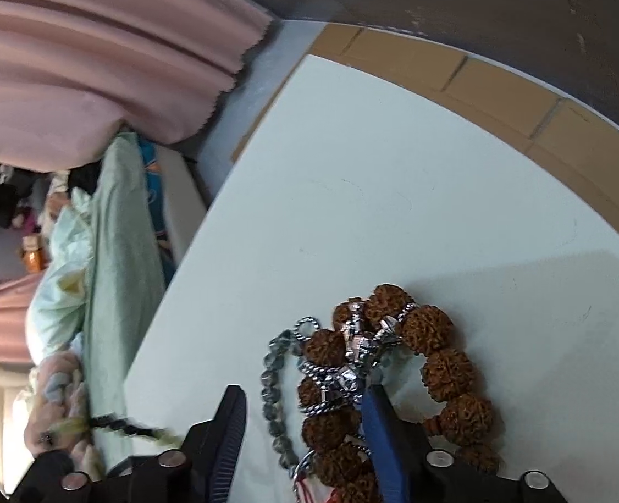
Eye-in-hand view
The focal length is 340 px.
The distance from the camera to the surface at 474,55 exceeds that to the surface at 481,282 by 0.51 meters.
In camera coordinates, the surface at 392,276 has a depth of 0.14 meters.
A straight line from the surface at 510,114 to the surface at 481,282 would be 0.61 meters long.
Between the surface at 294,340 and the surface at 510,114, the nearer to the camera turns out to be the surface at 294,340.
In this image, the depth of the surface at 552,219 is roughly 0.09 meters.
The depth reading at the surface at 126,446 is 0.34 meters.
